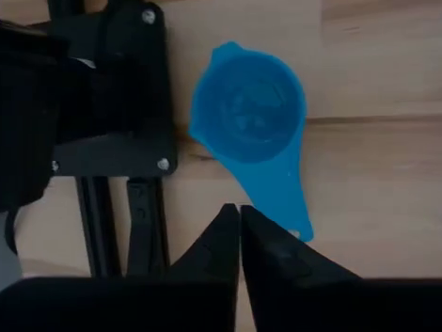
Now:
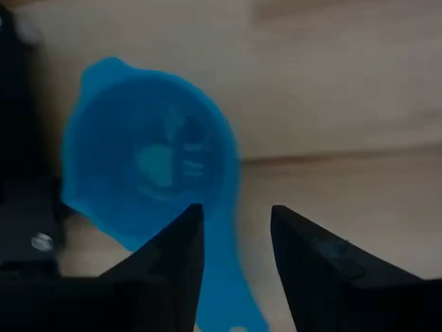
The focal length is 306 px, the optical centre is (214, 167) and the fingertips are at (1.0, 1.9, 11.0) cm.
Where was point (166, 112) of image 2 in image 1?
[259, 81]
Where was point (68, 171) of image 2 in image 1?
[194, 113]
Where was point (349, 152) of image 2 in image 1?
[385, 117]
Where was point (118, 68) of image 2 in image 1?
[235, 48]
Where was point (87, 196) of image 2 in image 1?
[204, 131]
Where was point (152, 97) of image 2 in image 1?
[253, 70]
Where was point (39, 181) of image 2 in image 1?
[166, 124]
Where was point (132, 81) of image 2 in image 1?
[243, 57]
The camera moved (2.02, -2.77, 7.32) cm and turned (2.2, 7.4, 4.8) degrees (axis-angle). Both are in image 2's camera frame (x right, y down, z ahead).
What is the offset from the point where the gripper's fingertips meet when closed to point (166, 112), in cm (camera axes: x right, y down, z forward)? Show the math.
Same point in image 1: (259, 81)
Lens distortion: small
Without the rotation = (259, 81) rotated by (-2.2, -7.4, -4.8) degrees = (212, 93)
Parallax in x = 212 − 166 = 46 px
Pixels from centre = 212 − 214 = -2 px
Depth = (focal length × move right − pixels from centre × move ahead) ÷ parallax = (306 × 2.02 − (-2) × 7.32) ÷ 46 = (618.12 − (-14.64)) ÷ 46 = 632.76 ÷ 46 = 13.8 cm
Right of the camera = (x − centre x) × depth ÷ focal length = (166 − 214) × 13.8 ÷ 306 = -2.2 cm
Down from the camera = (y − centre y) × depth ÷ focal length = (112 − 167) × 13.8 ÷ 306 = -2.5 cm
Offset = (right, down, depth) − fingertips = (-2.2, -2.5, 13.8) − (1.0, 1.9, 11.0) = (-3.2, -4.4, 2.8) cm
Would the fingertips close on that exact spot? no
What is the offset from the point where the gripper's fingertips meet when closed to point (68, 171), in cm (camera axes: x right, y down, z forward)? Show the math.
Same point in image 1: (194, 113)
Lens distortion: small
Without the rotation = (194, 113) rotated by (-2.2, -7.4, -4.8) degrees = (150, 128)
Parallax in x = 150 − 68 = 82 px
Pixels from centre = 150 − 214 = -64 px
Depth = (focal length × move right − pixels from centre × move ahead) ÷ parallax = (306 × 2.02 − (-64) × 7.32) ÷ 82 = (618.12 − (-468.48)) ÷ 82 = 1086.6 ÷ 82 = 13.3 cm
Right of the camera = (x − centre x) × depth ÷ focal length = (68 − 214) × 13.3 ÷ 306 = -6.3 cm
Down from the camera = (y − centre y) × depth ÷ focal length = (171 − 167) × 13.3 ÷ 306 = 0.2 cm
Offset = (right, down, depth) − fingertips = (-6.3, 0.2, 13.3) − (1.0, 1.9, 11.0) = (-7.3, -1.7, 2.3) cm
Would the fingertips close on that exact spot? no
